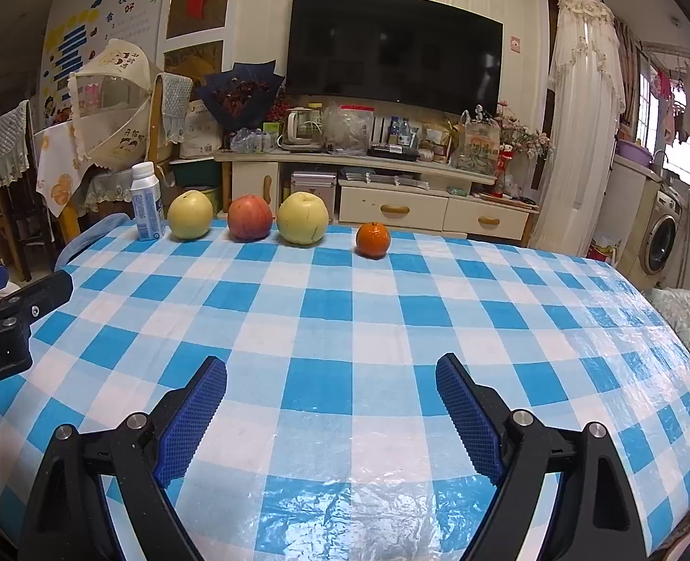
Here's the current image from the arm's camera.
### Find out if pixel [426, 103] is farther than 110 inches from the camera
No

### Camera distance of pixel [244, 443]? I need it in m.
From where the picture was taken, pixel [244, 443] is about 0.177 metres away.

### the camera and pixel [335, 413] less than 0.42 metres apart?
Yes

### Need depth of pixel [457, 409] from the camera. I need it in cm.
In camera coordinates, pixel [457, 409] has a depth of 9.1 centimetres.

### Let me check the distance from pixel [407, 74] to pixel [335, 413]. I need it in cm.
Pixel [407, 74] and pixel [335, 413] are 167.5 centimetres apart.

